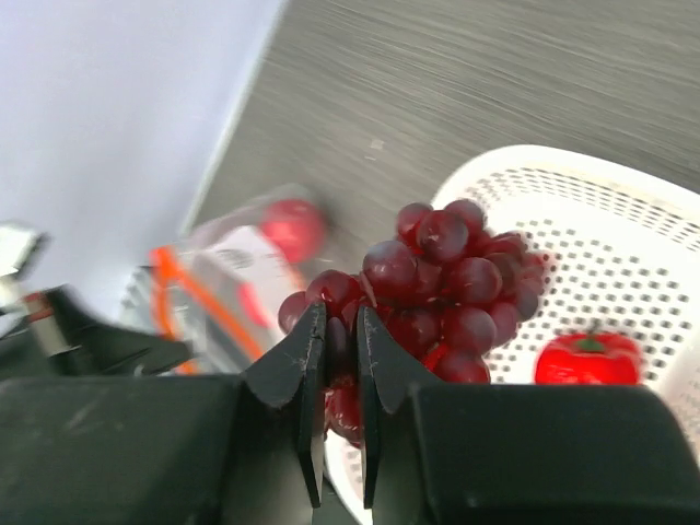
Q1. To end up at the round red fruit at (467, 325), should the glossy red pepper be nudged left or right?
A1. left

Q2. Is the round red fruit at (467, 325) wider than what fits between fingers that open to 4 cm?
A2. No

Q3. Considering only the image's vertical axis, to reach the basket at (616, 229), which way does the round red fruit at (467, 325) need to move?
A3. up

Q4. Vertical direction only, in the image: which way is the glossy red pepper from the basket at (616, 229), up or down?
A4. down

